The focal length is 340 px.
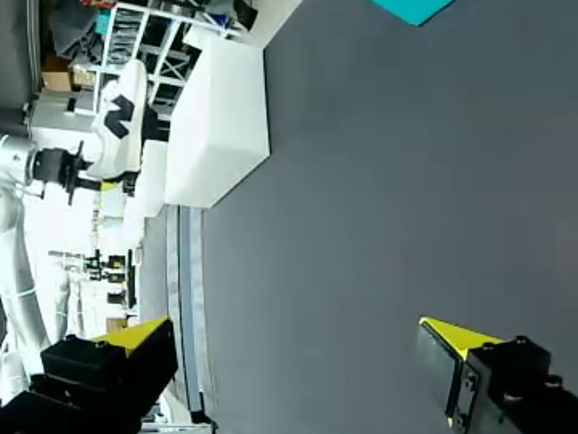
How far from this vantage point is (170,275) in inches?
57.68

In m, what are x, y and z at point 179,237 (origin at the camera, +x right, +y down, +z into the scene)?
(-0.475, 0.089, 1.403)

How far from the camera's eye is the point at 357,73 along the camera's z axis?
477mm

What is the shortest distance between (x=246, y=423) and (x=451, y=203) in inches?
28.43

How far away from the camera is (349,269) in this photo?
0.468 metres

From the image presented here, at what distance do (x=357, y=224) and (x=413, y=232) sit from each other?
0.324 ft

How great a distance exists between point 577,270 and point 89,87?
17.925 ft

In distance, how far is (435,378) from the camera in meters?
0.093

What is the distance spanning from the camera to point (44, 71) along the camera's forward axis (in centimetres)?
348.6

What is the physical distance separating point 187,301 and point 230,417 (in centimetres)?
56.7

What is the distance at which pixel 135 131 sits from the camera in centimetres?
63.2

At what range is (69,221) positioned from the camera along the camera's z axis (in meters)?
3.999

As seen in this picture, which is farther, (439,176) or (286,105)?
(286,105)

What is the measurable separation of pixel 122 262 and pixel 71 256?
2403 millimetres

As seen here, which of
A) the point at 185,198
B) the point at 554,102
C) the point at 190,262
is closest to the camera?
the point at 554,102

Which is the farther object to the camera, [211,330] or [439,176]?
[211,330]

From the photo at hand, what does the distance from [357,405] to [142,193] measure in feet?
5.064

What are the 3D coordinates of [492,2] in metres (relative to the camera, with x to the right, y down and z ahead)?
(0.231, -0.241, 0.274)

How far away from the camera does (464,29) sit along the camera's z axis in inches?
12.29

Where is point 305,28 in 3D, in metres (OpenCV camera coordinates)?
(0.033, -0.386, 0.614)

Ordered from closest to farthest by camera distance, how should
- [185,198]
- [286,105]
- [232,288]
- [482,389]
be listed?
1. [482,389]
2. [286,105]
3. [232,288]
4. [185,198]

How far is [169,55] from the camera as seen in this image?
12.734 feet

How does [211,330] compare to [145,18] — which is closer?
[211,330]
